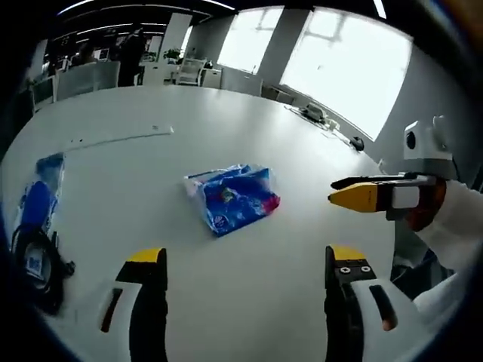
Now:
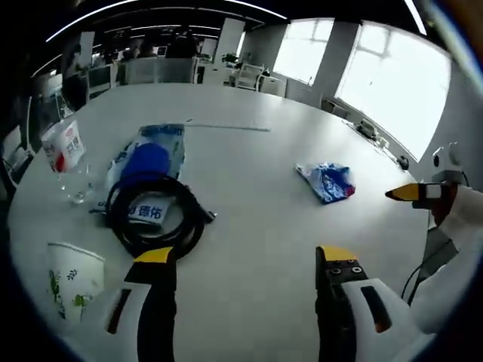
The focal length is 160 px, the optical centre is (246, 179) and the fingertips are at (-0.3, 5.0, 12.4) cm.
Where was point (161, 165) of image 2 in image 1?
[43, 207]
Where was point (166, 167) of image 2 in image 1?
[46, 208]
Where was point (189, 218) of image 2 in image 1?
[53, 273]
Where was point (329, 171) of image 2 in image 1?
[236, 180]
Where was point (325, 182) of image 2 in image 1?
[226, 200]
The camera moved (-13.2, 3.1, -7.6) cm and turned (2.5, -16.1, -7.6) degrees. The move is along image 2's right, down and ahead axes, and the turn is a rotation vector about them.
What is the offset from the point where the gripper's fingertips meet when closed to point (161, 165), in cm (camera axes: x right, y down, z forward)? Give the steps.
Match in image 1: (43, 207)
Lens distortion: too large to triangulate
Depth by eye ≈ 21.7 cm
Right of the camera ≈ -12.8 cm
Down from the camera ≈ -2.1 cm
Offset = (right, down, depth) − fingertips = (-12.8, -2.1, 21.7) − (-0.3, 5.0, 12.4) = (-12.5, -7.1, 9.3) cm
Between the fingers? no
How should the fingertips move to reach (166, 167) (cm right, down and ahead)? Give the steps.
Match in image 1: (46, 208)
Lens distortion: too large to triangulate
Depth by eye ≈ 21.9 cm
Right of the camera ≈ -12.0 cm
Down from the camera ≈ -1.8 cm
Offset = (right, down, depth) − fingertips = (-12.0, -1.8, 21.9) − (-0.3, 5.0, 12.4) = (-11.7, -6.8, 9.5) cm
Between the fingers? no
